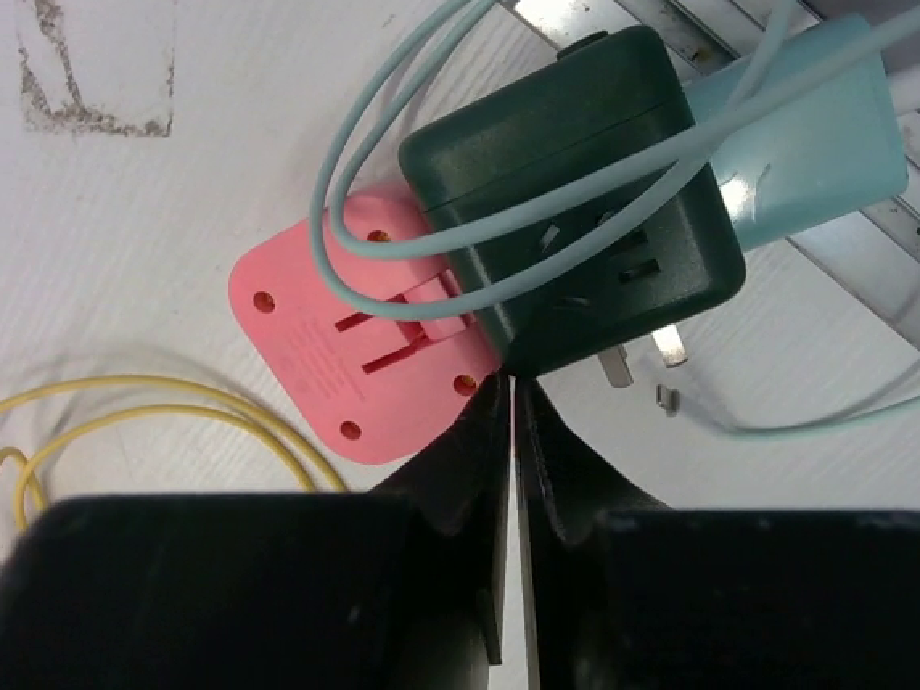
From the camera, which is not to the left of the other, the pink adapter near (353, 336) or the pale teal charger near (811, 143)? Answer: the pale teal charger
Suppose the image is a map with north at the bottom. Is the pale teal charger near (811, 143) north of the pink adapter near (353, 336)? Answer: no
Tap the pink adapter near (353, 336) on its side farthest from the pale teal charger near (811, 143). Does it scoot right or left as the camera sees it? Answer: right
